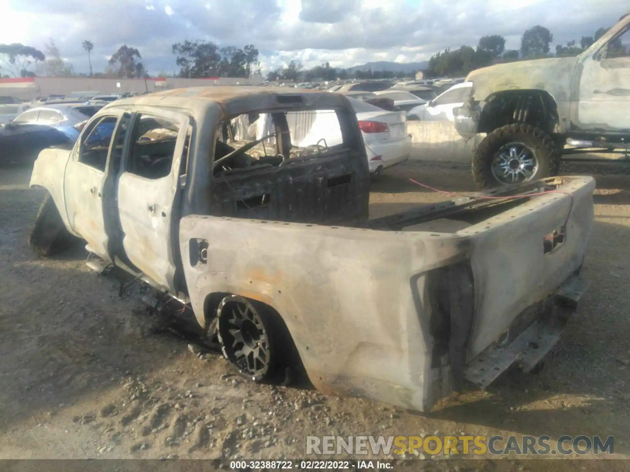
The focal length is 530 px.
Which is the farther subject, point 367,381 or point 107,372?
point 107,372

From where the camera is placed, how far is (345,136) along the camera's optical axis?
14.2 ft

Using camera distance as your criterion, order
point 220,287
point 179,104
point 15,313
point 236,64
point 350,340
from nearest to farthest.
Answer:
1. point 350,340
2. point 220,287
3. point 179,104
4. point 15,313
5. point 236,64

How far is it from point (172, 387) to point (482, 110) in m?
6.12

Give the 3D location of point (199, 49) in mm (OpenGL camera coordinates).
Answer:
(-13744, 22292, -62844)

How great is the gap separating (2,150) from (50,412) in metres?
11.1

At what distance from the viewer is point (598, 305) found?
4.16 meters

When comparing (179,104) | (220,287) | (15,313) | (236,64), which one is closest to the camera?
(220,287)

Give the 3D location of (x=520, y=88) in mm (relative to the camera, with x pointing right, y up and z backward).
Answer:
(2805, 2011, -7188)

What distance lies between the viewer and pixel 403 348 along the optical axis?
2338 millimetres

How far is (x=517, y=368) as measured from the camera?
9.51 feet

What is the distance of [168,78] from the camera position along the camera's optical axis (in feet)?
163

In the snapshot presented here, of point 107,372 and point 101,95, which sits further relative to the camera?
point 101,95

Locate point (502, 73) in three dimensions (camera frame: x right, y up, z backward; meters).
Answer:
(2.62, 2.26, -7.33)

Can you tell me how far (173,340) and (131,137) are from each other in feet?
5.19

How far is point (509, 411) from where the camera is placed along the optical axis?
2.95 metres

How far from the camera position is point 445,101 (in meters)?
14.0

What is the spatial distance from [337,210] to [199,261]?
1.39m

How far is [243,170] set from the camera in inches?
144

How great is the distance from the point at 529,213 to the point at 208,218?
176 cm

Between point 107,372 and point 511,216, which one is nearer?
point 511,216

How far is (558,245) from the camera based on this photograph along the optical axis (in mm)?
3125

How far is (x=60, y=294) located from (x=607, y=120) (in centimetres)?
679
